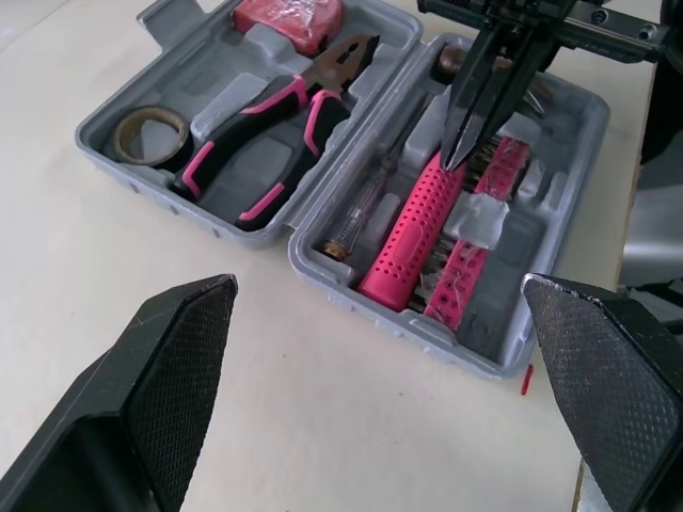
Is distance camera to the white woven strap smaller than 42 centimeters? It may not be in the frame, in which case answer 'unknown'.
unknown
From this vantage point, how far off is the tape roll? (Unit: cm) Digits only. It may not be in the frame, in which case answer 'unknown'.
23.0
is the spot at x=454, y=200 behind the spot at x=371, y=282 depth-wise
yes
